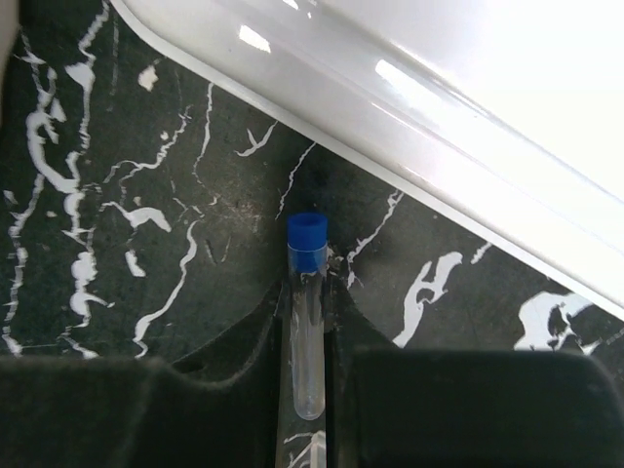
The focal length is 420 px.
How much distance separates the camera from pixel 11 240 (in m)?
0.160

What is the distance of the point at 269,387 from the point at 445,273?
0.327 feet

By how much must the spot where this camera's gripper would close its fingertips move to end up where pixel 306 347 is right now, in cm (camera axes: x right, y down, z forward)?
(-0.1, 2.1, 0.0)

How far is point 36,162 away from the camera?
0.149 metres

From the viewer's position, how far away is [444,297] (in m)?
0.163

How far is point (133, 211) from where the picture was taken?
0.154 metres

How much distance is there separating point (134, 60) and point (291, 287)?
8.7cm

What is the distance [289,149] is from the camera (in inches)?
5.66

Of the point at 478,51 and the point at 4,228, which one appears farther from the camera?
the point at 4,228

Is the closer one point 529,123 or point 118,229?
point 529,123

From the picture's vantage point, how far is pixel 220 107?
139 mm

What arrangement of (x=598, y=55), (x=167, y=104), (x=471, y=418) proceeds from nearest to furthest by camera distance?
(x=471, y=418) → (x=598, y=55) → (x=167, y=104)

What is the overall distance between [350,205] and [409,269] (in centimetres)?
3.5

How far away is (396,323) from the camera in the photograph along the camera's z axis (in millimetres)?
169

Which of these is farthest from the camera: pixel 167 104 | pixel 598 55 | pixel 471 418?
pixel 167 104

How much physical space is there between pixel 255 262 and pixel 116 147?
0.062 metres

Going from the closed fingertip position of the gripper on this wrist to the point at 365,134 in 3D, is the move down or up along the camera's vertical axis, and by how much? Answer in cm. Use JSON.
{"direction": "up", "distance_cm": 5.0}

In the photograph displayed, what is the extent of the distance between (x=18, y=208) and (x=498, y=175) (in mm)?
167

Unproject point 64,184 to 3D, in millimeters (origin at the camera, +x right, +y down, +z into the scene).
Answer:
(-87, -17, 151)

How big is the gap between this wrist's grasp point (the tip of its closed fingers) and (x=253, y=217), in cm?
3.2

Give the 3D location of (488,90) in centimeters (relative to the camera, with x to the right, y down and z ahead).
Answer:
(5.2, -4.2, 12.3)

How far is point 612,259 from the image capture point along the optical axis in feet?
0.468

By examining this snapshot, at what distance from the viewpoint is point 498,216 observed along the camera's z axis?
0.137m

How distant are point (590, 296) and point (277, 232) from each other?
4.68 inches

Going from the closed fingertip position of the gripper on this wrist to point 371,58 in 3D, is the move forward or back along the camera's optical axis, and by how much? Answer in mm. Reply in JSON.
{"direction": "back", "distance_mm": 29}

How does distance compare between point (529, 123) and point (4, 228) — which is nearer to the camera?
point (529, 123)

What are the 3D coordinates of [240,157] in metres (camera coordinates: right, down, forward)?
(-0.024, -0.026, 0.145)
